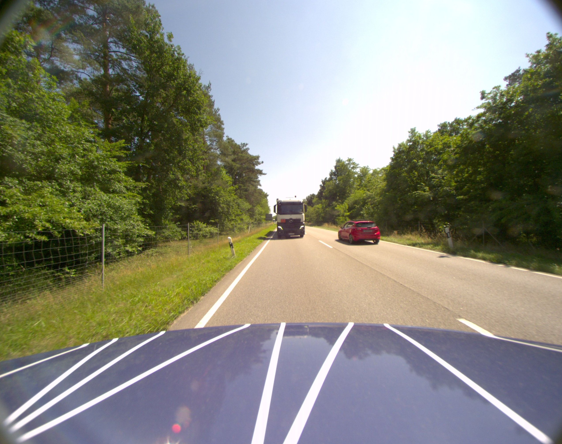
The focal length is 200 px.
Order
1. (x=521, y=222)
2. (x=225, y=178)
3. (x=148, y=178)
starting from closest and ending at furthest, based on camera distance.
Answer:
(x=521, y=222) < (x=148, y=178) < (x=225, y=178)

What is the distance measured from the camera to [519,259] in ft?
23.3

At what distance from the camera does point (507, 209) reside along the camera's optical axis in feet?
33.0

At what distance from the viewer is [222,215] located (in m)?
28.3

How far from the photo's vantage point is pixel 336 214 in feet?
165

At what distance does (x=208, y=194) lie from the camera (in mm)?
25702

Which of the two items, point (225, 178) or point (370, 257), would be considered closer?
point (370, 257)

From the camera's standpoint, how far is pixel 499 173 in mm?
12585

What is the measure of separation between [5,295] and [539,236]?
20449 millimetres

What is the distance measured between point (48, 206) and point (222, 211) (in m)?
19.5

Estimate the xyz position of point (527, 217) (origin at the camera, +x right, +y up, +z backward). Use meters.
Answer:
(10.02, 0.18, -8.00)

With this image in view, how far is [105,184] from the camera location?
9353 mm

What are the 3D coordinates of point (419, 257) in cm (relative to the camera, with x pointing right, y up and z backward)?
(581, -147, -832)

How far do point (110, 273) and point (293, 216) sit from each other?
13284mm

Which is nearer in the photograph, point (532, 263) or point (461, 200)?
point (532, 263)

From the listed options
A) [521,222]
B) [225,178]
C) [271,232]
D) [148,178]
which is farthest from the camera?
[225,178]

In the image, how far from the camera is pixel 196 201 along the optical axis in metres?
24.6

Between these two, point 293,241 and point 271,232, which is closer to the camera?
point 293,241

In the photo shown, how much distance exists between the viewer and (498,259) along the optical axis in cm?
703

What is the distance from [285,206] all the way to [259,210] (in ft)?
135

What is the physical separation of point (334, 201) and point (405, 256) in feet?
176

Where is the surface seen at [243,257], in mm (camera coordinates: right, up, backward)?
(-1680, -1598, -9014)

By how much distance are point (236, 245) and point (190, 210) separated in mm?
12915
